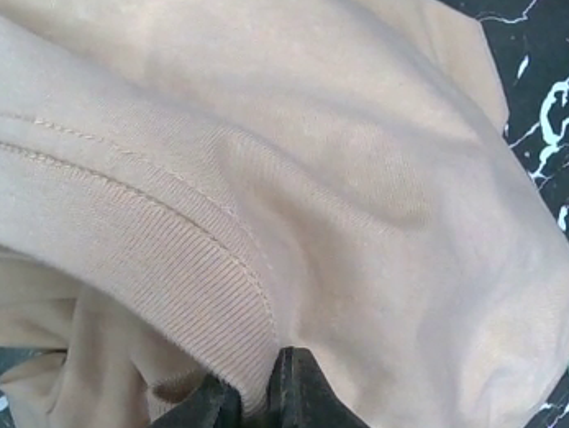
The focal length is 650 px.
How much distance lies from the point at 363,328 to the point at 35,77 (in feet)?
0.301

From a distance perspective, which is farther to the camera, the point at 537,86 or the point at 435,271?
the point at 537,86

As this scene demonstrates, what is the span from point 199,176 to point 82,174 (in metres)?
0.021

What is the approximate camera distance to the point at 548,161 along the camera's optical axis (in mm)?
290

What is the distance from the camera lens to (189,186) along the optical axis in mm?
123

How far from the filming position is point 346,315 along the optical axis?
0.157 metres

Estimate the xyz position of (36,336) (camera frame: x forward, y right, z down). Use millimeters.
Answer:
(227, -88, 44)

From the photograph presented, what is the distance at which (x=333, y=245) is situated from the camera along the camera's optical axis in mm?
155

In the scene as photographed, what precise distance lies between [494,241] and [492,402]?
0.163 ft

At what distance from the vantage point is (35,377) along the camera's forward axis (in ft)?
0.720

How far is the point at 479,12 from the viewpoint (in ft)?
0.941

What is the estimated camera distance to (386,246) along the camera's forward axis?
159mm

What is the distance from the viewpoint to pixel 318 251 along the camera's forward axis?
0.509 feet

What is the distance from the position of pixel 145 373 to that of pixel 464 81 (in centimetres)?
17.3

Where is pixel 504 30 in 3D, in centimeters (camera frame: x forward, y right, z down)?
(28.8, 9.6, -7.9)

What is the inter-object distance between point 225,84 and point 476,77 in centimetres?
13.3

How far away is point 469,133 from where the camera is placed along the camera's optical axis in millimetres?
181

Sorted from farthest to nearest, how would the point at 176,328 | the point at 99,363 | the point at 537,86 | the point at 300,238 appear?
1. the point at 537,86
2. the point at 99,363
3. the point at 300,238
4. the point at 176,328

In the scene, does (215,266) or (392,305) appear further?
(392,305)

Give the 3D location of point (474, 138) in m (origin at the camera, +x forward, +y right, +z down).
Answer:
(0.182, 0.053, -0.021)

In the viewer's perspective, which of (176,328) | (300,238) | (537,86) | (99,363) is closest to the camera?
(176,328)

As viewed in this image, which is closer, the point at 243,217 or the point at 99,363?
the point at 243,217

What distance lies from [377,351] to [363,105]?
6.5 cm
